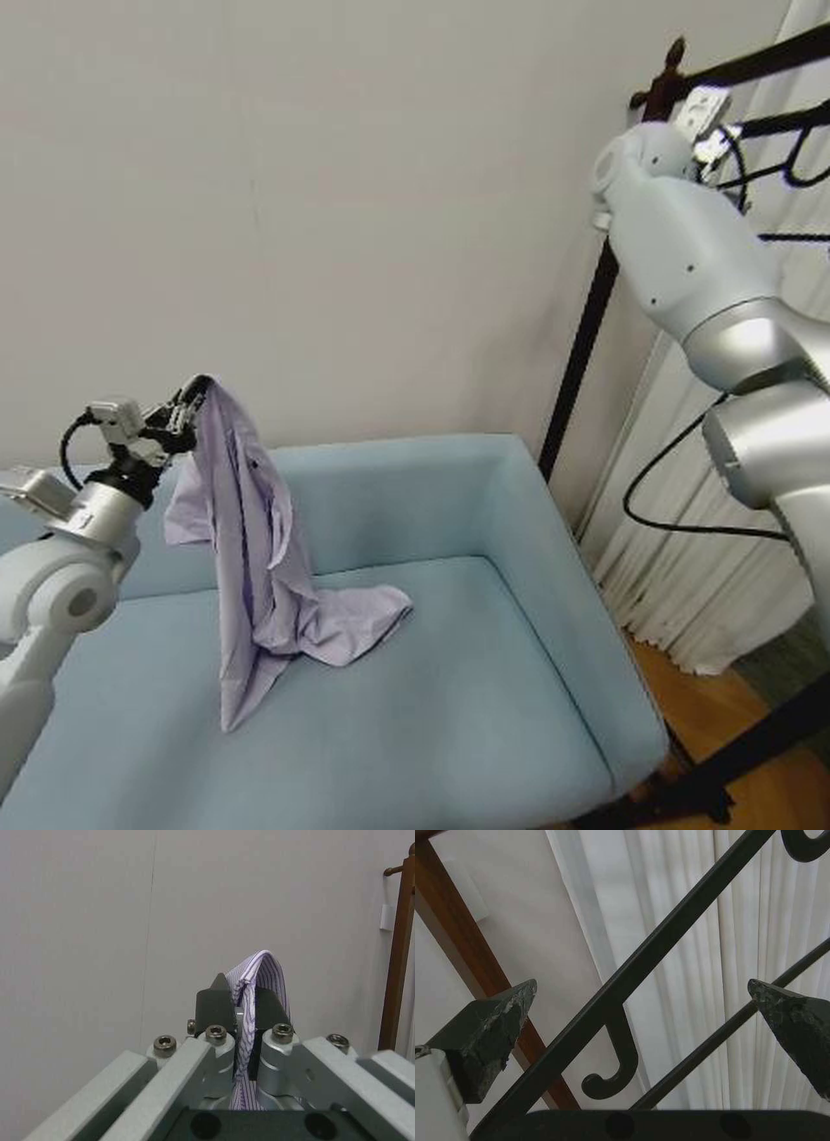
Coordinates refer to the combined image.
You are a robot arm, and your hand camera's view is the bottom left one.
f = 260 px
The surface at (279, 952) is how far from the camera? [inches] Number only. -> 26.6
Give the 3D distance separating the surface at (279, 952) and the surface at (152, 1033). [inches] Number only. -> 15.1
camera to the surface at (152, 1033) distance pls
[inches] Number only. -> 20.5
